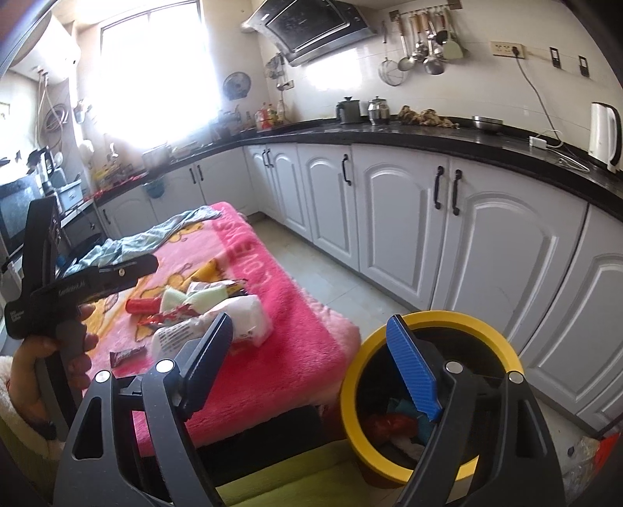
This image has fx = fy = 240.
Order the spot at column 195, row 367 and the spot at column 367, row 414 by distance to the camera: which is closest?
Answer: I'd say the spot at column 195, row 367.
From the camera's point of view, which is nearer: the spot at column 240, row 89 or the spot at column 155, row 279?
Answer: That's the spot at column 155, row 279.
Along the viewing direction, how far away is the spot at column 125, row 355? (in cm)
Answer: It's about 27.6 cm away.
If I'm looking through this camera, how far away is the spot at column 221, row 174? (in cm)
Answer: Estimated at 172.0 cm.
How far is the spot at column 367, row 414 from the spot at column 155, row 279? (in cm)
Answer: approx 54.9 cm
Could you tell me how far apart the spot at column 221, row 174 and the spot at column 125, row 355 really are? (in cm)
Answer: I'd say 169.9 cm.
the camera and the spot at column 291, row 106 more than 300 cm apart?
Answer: no
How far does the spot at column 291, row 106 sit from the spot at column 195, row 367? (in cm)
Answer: It's about 231.8 cm.
